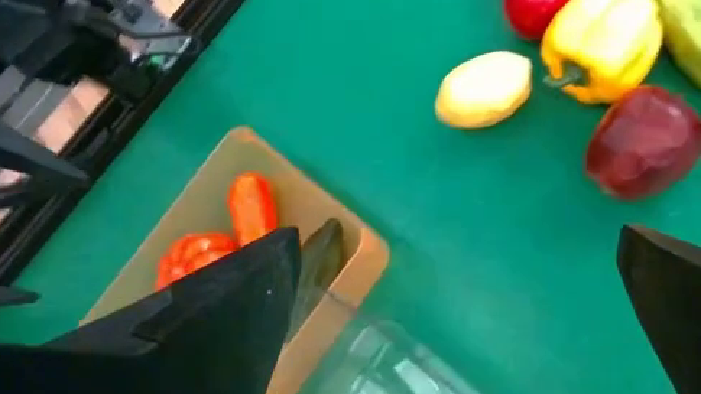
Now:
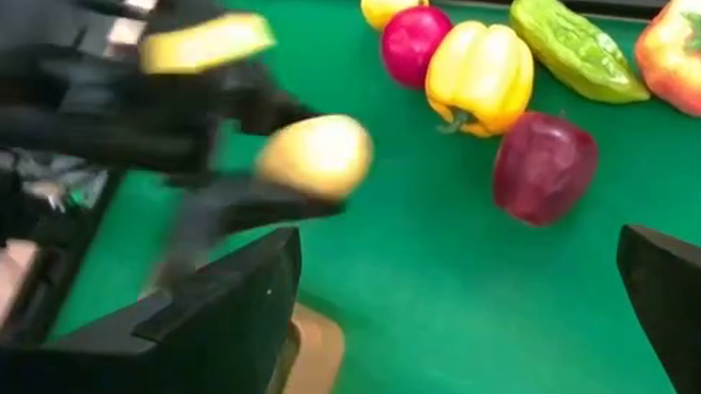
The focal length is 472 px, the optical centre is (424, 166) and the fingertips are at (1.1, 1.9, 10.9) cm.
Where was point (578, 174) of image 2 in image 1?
[682, 158]
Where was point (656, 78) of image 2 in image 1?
out of view
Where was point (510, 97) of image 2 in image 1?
[630, 68]
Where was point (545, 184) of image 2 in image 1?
[649, 156]
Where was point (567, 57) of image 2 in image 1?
out of view
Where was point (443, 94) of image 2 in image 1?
[564, 46]
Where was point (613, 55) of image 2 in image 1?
out of view
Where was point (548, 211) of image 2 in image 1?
[640, 187]
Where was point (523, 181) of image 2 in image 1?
[627, 148]
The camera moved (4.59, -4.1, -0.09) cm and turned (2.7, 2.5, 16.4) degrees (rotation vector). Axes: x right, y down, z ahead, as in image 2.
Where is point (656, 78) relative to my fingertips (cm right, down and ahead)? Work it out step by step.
In image 1: out of view, so can't triangulate
Estimated depth ~ 30.6 cm
Right of the camera ~ 15.2 cm
Down from the camera ~ -5.8 cm
Offset = (right, down, depth) - fingertips = (15.2, -5.8, 30.6) - (1.1, 1.9, 10.9) = (14.1, -7.7, 19.7) cm
Between the fingers? no
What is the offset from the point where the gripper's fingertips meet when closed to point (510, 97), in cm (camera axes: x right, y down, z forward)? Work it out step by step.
In image 1: (630, 68)
Lens distortion: small
Corrected for the turn = (630, 68) rotated by (-2.7, -2.5, -16.4) degrees = (572, 42)
Parallax in x = 572 - 510 = 62 px
Pixels from centre = 572 - 424 = 148 px
Depth = (focal length * move right - pixels from centre * move ahead) / parallax = (472 * 4.59 - 148 * (-0.09)) / 62 = (2166.48 - (-13.32)) / 62 = 2179.8 / 62 = 35.2 cm
Right of the camera = (x - centre x) * depth / focal length = (510 - 424) * 35.2 / 472 = 6.4 cm
Down from the camera = (y - centre y) * depth / focal length = (97 - 166) * 35.2 / 472 = -5.1 cm
Offset = (right, down, depth) - fingertips = (6.4, -5.1, 35.2) - (1.1, 1.9, 10.9) = (5.3, -7.0, 24.3) cm
Between the fingers? no
